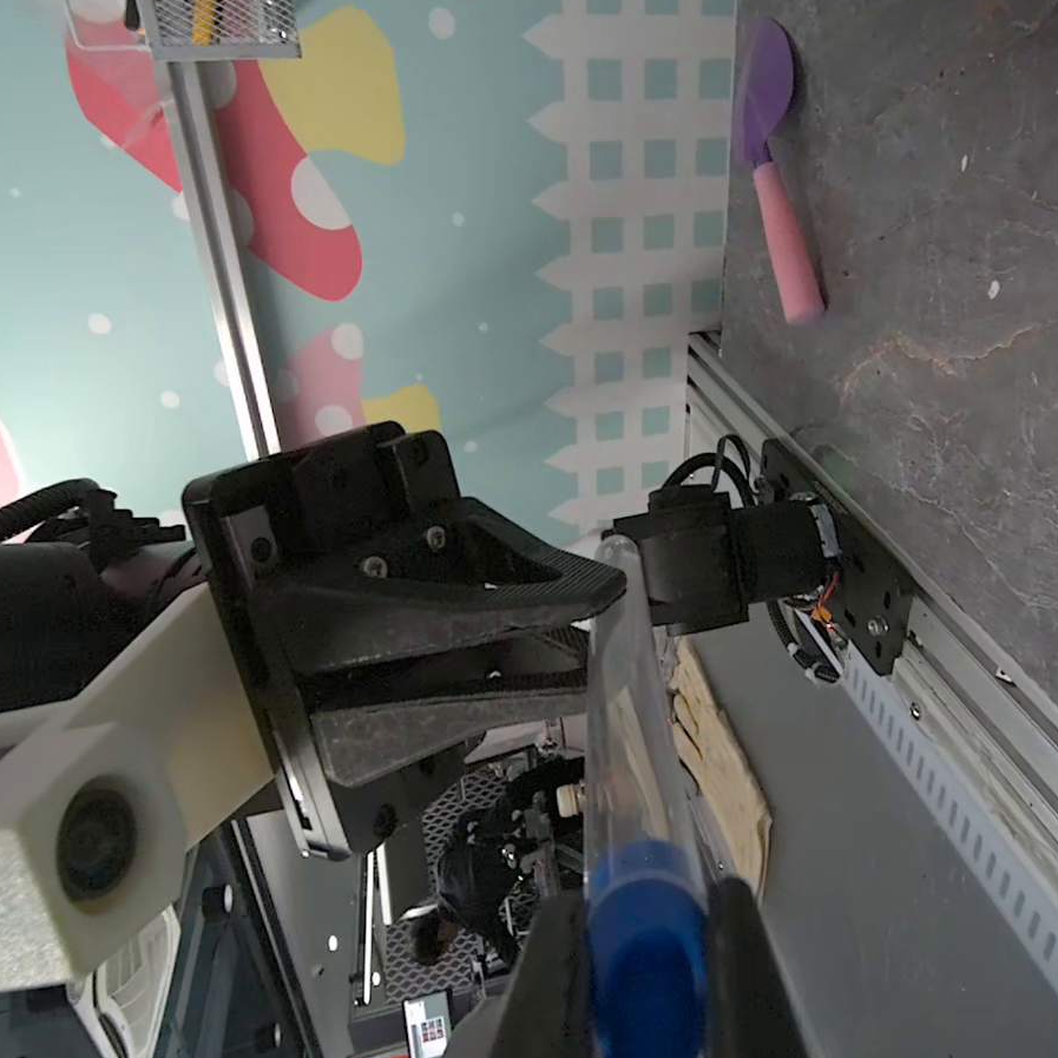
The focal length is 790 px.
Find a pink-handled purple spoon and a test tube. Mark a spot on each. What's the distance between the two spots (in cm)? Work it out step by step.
Pink-handled purple spoon: pixel (768, 73), depth: about 54.0 cm
Test tube: pixel (643, 889), depth: about 8.6 cm
Offset in the image plane: about 32.6 cm
Depth offset = 54.0 - 8.6 = 45.4 cm
Total distance = sqrt(offset in the image plane^2 + depth offset^2) = sqrt(32.6^2 + 45.4^2) = 55.9 cm
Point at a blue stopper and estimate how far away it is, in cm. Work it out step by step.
Position in the image: (650, 983)
Edge pixels: (592, 969), (704, 965)
Span in pixels = sqrt((704 - 592)^2 + (969 - 965)^2) = 112 px
Physical span: about 1.2 cm
Distance from the camera = focal length * physical span / span in pixels = 790 * 1.2 / 112 = 8.5 cm
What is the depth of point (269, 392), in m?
0.720
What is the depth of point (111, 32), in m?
0.560
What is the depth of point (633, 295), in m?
0.771
